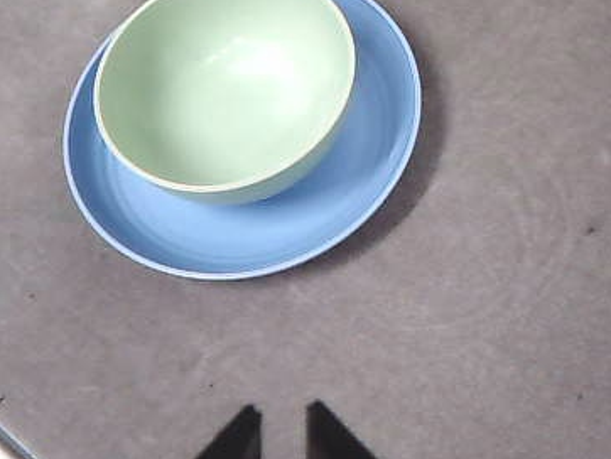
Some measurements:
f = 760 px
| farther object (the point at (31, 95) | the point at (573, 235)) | point at (31, 95) |
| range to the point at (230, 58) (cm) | 44 |
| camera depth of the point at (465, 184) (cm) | 40 |
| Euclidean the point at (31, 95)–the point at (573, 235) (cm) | 33 |
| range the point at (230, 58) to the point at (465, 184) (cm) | 15 |
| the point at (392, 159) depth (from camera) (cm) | 40 |
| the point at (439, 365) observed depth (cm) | 37 |
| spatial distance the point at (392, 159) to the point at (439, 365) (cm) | 11 |
